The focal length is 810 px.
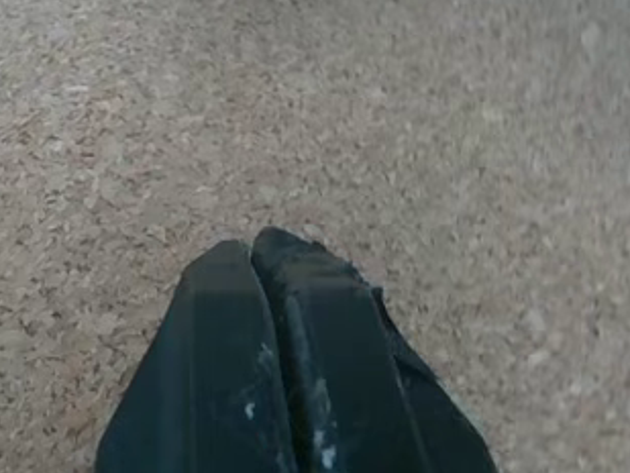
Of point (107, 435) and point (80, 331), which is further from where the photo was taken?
point (80, 331)

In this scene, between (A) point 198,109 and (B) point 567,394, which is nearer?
(B) point 567,394

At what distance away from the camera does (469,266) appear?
11.6cm

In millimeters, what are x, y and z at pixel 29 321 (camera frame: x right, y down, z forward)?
(-36, 11, 98)

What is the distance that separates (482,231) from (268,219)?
0.03m

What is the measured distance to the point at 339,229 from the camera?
11.6 centimetres

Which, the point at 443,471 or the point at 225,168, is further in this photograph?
the point at 225,168

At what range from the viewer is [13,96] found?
0.12 metres

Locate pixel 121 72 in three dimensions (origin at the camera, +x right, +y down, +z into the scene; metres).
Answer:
(-0.032, -0.027, 0.129)

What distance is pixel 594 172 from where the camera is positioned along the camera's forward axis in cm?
13.2

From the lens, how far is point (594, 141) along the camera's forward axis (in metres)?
0.14

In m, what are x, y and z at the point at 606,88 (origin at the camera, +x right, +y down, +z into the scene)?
(0.050, -0.026, 0.146)

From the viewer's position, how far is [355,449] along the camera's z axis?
0.06m

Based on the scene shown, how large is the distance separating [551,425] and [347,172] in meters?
0.04

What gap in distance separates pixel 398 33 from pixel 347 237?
0.162 ft

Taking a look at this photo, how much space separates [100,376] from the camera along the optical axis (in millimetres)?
96

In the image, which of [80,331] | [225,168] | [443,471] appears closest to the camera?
[443,471]

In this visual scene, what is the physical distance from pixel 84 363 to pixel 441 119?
0.233 feet

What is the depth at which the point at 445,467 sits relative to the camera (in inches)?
2.63

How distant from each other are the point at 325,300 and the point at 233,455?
2.3 centimetres

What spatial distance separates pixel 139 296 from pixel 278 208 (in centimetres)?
2.5

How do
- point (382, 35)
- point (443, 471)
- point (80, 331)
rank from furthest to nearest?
point (382, 35), point (80, 331), point (443, 471)

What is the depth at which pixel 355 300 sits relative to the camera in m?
0.08
